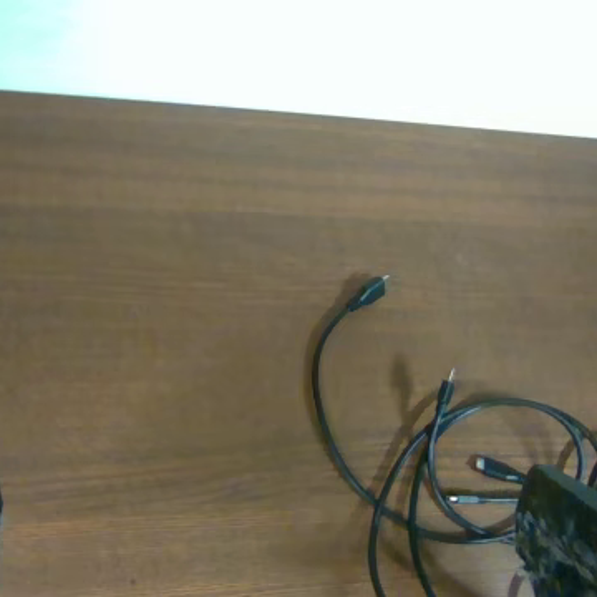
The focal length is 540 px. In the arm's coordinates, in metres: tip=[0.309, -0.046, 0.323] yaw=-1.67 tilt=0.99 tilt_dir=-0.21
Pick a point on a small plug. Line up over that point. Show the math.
Small plug: pixel (373, 289)
Going straight down, the gripper lands at: (188, 579)
Error right in the picture: about 0.158 m
Error up in the picture: about 0.255 m
Picture right, in the arm's axes = (cos(yaw), sin(yaw)) = (cos(-1.67), sin(-1.67)) = (-0.099, -0.995)
Picture up, in the arm's axes = (-sin(yaw), cos(yaw)) = (0.995, -0.099)
Move = error right * picture right + error up * picture up = 0.158 * (-0.099, -0.995) + 0.255 * (0.995, -0.099) = (0.238, -0.182) m
Goal = tip + move = (0.309, -0.046) + (0.238, -0.182) = (0.547, -0.228) m
Distance to move = sqrt(0.238^2 + (-0.182)^2) = 0.300 m
Lined up before moving (within 0.02 m)? 0.300 >= 0.02, so no
